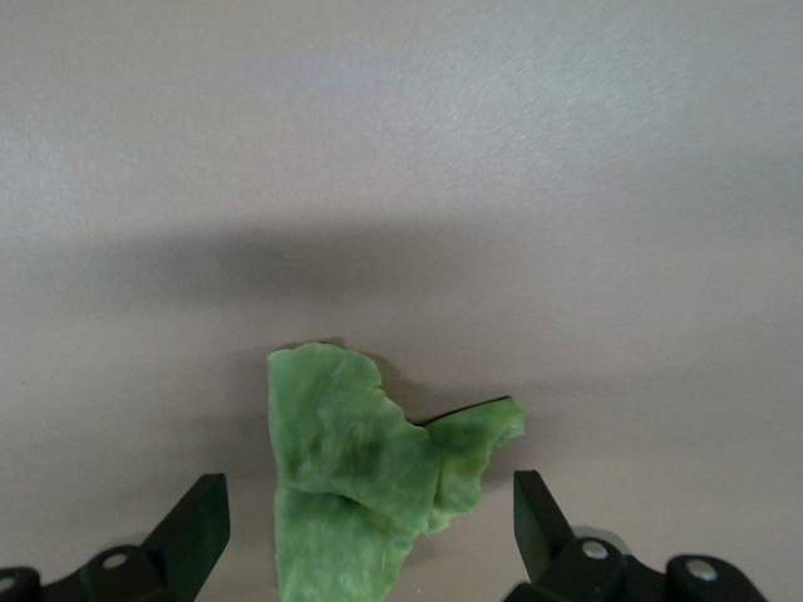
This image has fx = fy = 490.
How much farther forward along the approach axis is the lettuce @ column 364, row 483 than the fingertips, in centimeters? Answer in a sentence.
Measured along the approach axis, the fingertips are short of the lettuce @ column 364, row 483 by 2.8 cm.
